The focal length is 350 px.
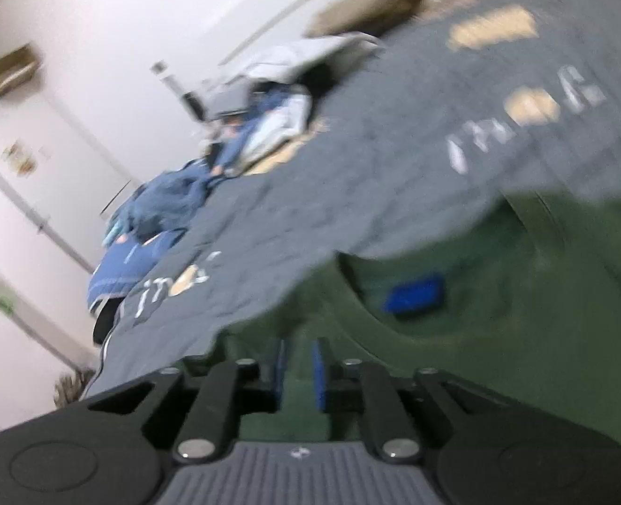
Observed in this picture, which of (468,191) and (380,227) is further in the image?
(380,227)

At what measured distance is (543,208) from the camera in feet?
0.586

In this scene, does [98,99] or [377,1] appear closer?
[377,1]

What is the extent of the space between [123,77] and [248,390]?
7.475 ft

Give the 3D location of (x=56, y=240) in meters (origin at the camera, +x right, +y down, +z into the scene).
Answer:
(-1.468, -0.086, 1.640)

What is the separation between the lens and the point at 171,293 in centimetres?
55.3

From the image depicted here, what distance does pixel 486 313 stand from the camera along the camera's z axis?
185 mm

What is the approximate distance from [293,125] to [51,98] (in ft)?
7.377

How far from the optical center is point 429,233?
0.271 metres

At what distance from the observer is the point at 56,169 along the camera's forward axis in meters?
1.754

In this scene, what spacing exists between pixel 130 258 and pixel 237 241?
509mm

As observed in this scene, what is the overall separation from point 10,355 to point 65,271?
699 mm

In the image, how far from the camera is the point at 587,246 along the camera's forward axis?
148mm

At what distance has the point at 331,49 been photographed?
843mm

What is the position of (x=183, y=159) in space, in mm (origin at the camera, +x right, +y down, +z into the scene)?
(-805, -598, 2066)

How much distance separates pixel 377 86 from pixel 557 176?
1.711ft

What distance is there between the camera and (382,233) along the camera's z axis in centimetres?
31.2

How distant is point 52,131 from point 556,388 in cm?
264.6

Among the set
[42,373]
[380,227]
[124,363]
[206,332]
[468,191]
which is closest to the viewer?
[468,191]

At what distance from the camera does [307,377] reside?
22.5cm

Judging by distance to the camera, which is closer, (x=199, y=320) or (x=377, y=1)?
(x=199, y=320)

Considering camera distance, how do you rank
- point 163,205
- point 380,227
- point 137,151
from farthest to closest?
point 137,151 > point 163,205 > point 380,227

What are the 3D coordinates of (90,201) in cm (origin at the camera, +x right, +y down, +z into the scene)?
(-141.6, -34.4, 191.7)
